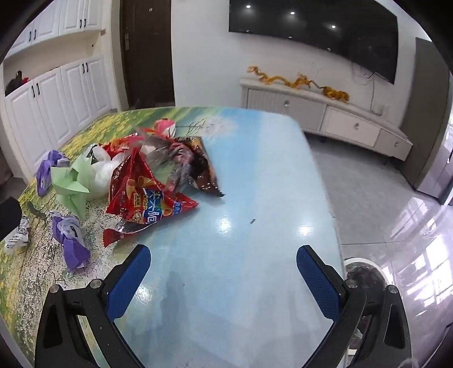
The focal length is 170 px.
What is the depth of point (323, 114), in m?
0.99
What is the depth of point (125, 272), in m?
0.07
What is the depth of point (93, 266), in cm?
12.2
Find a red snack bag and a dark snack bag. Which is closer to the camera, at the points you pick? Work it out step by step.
Red snack bag: at (137, 197), depth ≈ 13.6 cm
Dark snack bag: at (202, 173), depth ≈ 17.3 cm
Depths: 13.6 < 17.3
Closer: red snack bag
